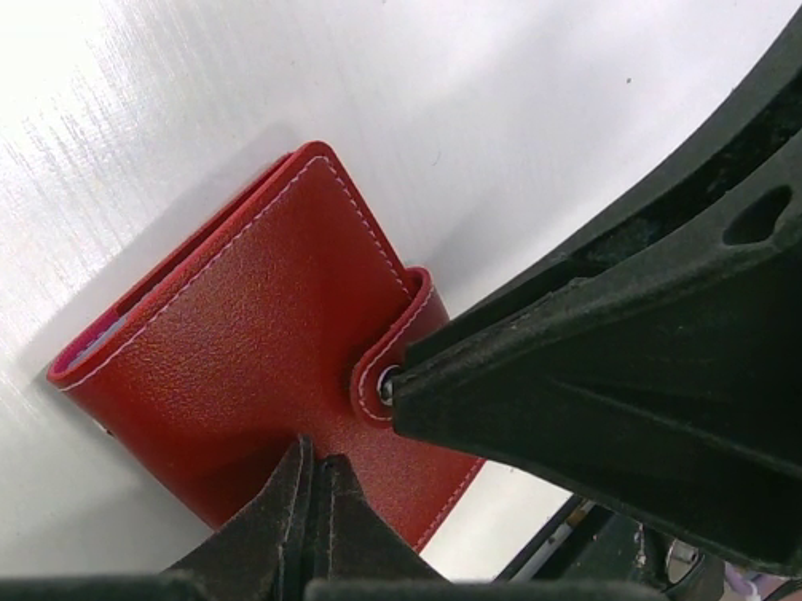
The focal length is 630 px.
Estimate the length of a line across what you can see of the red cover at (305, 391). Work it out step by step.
Actual size ≈ 7.9 cm
Edge pixels: (182, 498), (429, 284)
Apparent size = √((429 - 182)² + (498 - 284)²) = 327 px
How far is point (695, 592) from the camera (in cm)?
32.8
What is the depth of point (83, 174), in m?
0.121
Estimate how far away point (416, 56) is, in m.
0.162
